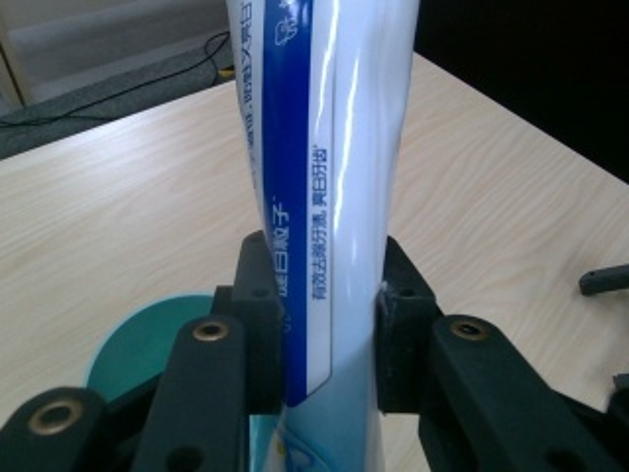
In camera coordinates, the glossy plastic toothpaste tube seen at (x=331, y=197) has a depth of 7.8 cm.
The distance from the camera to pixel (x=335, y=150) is 7.7 cm.
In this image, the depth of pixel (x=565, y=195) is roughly 45.9 cm.
